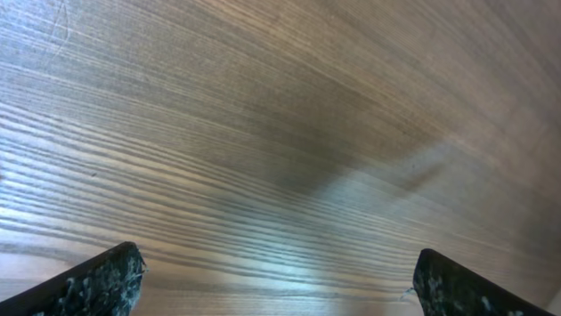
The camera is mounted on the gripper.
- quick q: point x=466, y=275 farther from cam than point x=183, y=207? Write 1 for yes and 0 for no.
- 0
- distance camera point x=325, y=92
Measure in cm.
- Roughly 29.1 centimeters.
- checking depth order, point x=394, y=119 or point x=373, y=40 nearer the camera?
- Should be point x=373, y=40.
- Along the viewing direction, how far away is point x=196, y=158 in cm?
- Point x=196, y=158 sits about 26.7 centimeters away.
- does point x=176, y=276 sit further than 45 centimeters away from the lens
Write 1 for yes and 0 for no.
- 0
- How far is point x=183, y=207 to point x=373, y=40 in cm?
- Just about 25.2 centimeters.
